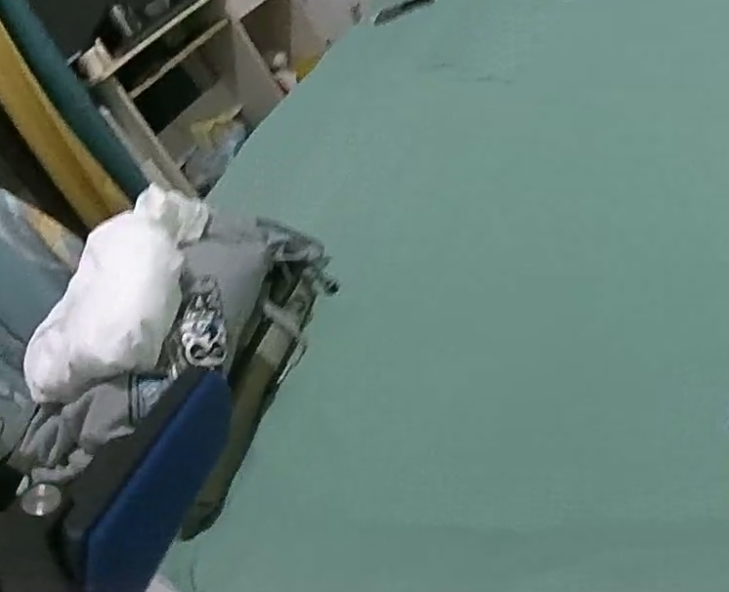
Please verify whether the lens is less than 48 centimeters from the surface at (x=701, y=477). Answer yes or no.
yes
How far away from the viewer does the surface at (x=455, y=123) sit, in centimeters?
~81.4 centimeters
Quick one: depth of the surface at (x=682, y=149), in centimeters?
~52.9 centimeters
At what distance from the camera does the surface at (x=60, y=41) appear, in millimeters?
~1720 millimeters
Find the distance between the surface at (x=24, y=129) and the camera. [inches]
~63.5 inches
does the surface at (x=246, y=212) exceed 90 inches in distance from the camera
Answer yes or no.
no
